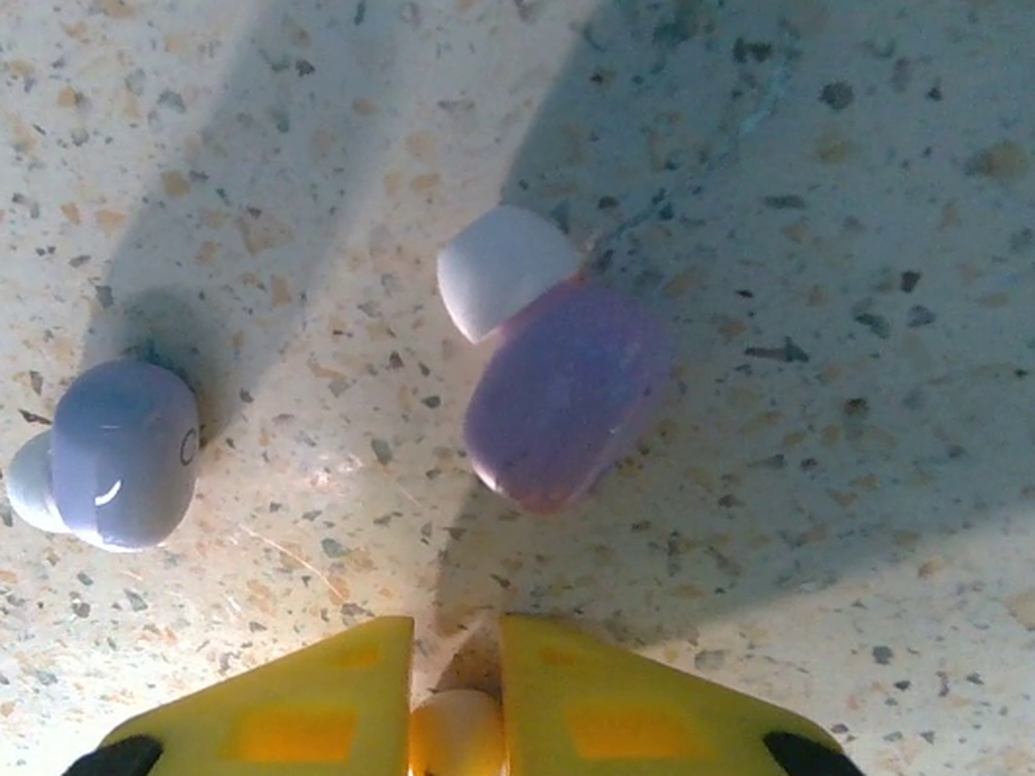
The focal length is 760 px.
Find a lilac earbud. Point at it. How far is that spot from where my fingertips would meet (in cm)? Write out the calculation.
Where the fingertips would meet: pixel (457, 656), depth: about 9.3 cm
Lilac earbud: pixel (107, 477), depth: about 7.8 cm
Forward = object depth - fingertip depth = 7.8 - 9.3 = -1.5 cm
Right of the fingertips: about -3.6 cm
Down from the fingertips: about -2.4 cm
Total distance = sqrt(forward^2 + right^2 + down^2) = sqrt((-1.5)^2 + (-3.6)^2 + (-2.4)^2) = 4.6 cm
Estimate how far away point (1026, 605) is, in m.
0.076
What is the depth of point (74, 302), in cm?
8.6
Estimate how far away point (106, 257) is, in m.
0.083
